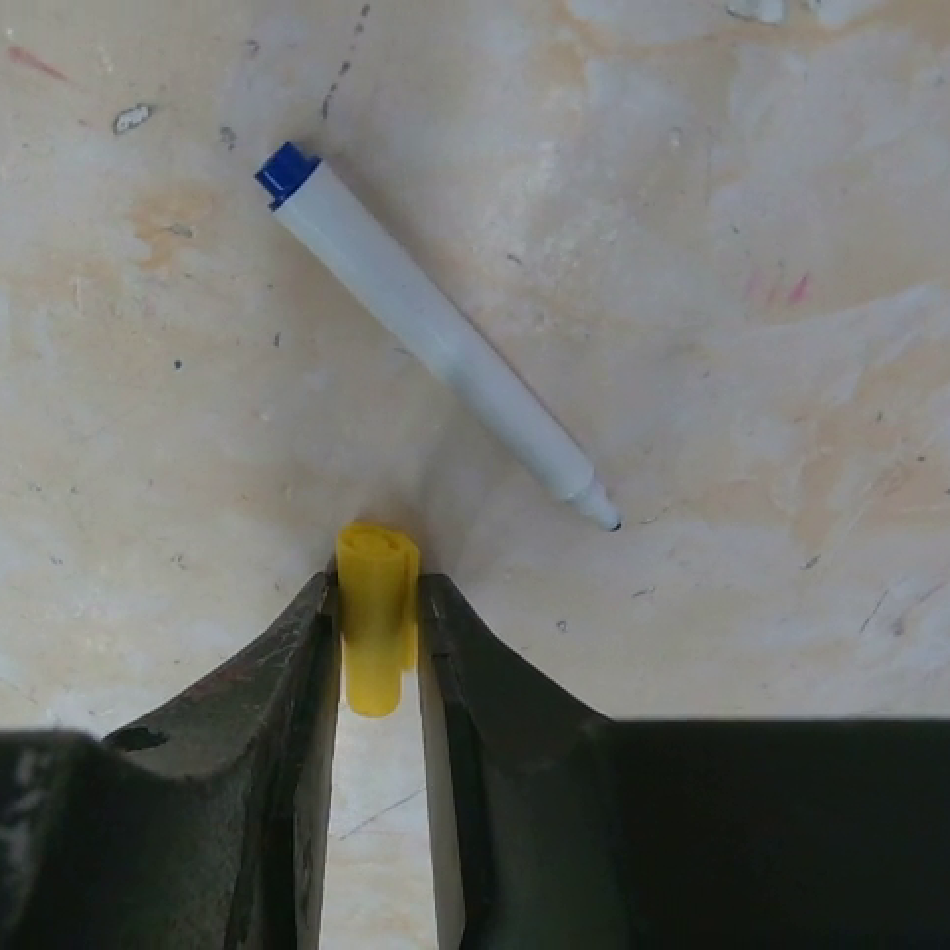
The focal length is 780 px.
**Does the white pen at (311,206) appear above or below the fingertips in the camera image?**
The white pen at (311,206) appears above the fingertips in the camera image.

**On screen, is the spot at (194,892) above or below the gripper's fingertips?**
The spot at (194,892) appears below the gripper's fingertips in the picture.

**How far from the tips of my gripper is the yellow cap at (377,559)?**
It measures 13 mm.

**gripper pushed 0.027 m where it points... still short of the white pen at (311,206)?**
Nope

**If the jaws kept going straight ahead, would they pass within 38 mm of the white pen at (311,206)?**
Nope

